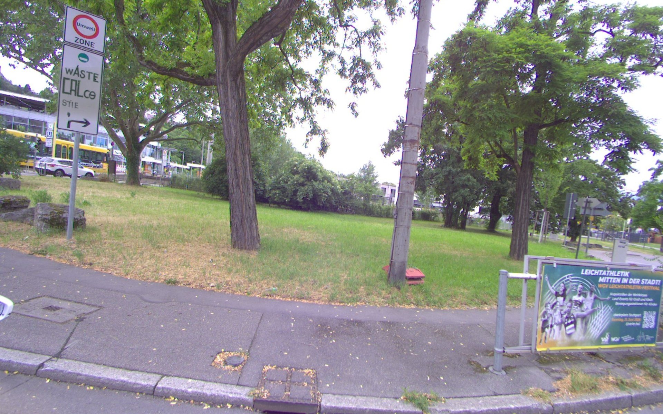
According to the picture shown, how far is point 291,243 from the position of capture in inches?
343

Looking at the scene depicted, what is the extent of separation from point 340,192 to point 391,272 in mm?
19544

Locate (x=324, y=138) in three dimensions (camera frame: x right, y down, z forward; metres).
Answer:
(-0.29, -2.53, 11.52)

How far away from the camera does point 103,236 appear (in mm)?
6838

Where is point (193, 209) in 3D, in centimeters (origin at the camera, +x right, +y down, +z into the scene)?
(-544, -23, 1326)

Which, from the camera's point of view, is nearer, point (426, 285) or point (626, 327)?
point (626, 327)

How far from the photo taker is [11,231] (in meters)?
6.62

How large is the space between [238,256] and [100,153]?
43275 millimetres

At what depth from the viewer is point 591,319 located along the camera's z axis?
12.1ft

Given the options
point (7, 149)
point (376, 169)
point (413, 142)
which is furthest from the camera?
point (376, 169)

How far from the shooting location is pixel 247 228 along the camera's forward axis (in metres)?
7.06

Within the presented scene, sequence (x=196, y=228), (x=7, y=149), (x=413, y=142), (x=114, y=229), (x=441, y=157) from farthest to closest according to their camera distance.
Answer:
(x=441, y=157)
(x=7, y=149)
(x=196, y=228)
(x=114, y=229)
(x=413, y=142)

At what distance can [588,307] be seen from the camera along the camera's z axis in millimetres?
3697

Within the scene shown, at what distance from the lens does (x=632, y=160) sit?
9386mm

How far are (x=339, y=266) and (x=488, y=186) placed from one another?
23.4 metres

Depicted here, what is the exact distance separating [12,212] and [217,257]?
16.9 feet

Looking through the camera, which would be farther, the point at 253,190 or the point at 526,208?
the point at 526,208

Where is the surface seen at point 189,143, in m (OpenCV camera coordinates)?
(-12.89, -6.25, 30.53)

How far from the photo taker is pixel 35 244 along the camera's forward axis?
5696 millimetres

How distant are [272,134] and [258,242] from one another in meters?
19.1

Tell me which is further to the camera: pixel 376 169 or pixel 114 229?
pixel 376 169

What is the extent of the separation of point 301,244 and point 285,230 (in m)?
2.37

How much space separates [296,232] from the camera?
445 inches
